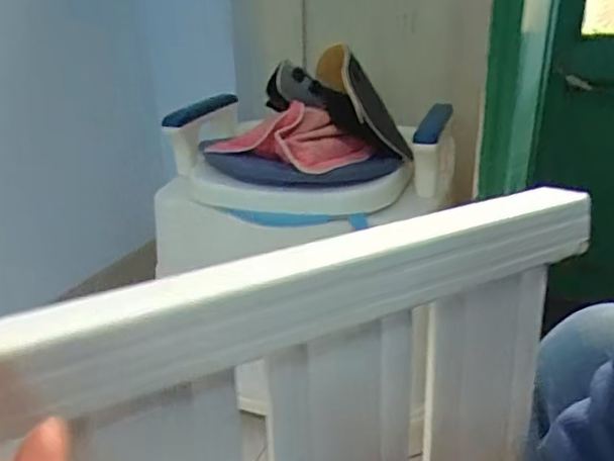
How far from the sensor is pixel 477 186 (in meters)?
0.705

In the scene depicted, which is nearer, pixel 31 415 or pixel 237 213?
pixel 31 415

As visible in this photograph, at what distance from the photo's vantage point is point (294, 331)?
0.965ft

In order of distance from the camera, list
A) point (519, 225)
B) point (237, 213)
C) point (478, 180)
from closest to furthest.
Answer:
point (519, 225) < point (478, 180) < point (237, 213)

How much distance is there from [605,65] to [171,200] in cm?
97.1

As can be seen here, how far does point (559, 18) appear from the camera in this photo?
1.129m

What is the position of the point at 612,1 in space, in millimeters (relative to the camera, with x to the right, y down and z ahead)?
(642, -481, 1240)

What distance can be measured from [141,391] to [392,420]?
18.4 cm

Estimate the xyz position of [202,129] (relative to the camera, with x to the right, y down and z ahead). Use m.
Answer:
(-0.187, -0.180, 1.056)

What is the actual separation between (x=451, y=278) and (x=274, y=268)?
102mm

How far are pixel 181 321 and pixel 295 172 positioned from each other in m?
0.588

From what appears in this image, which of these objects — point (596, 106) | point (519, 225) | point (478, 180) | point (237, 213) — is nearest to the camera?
point (519, 225)

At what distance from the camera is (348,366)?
13.58 inches

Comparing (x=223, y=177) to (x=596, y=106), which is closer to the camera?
(x=223, y=177)

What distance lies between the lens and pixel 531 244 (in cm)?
36.6

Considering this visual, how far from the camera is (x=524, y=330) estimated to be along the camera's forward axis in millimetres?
411

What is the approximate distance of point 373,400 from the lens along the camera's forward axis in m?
0.369

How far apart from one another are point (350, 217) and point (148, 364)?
2.044ft

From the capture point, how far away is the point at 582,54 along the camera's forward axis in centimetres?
124.8

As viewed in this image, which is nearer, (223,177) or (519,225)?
(519,225)

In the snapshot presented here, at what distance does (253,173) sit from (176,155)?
218 mm

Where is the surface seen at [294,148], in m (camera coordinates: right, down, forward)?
(-0.018, -0.120, 0.862)

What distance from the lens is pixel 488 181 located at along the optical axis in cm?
72.4
